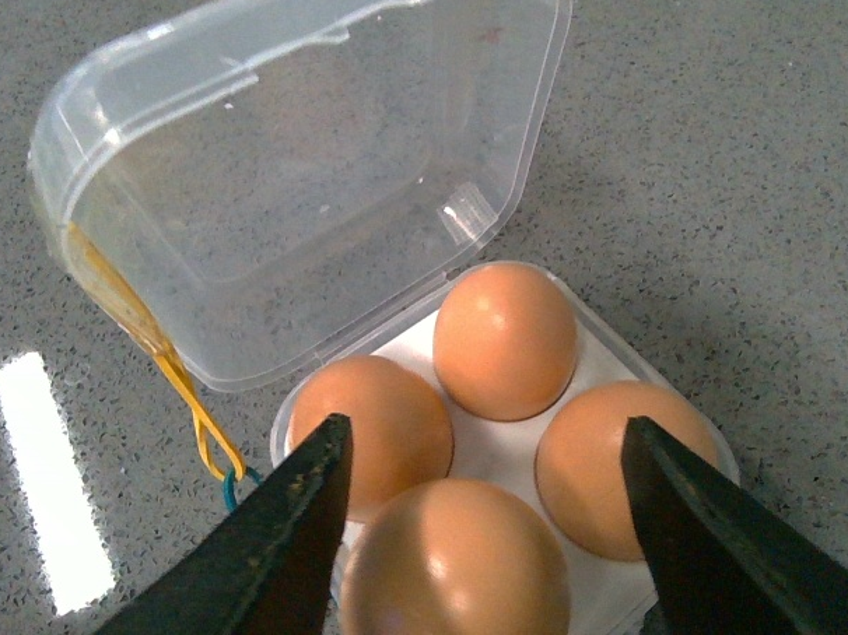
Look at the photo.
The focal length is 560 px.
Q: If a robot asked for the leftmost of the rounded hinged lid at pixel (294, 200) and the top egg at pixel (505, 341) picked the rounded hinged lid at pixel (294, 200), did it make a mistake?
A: No
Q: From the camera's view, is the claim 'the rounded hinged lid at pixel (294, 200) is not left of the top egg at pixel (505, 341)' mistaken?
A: Yes
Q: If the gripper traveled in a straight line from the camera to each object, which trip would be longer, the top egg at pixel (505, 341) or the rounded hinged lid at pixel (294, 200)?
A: The rounded hinged lid
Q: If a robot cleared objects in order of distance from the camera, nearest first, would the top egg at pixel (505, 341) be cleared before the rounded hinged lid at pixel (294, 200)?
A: Yes
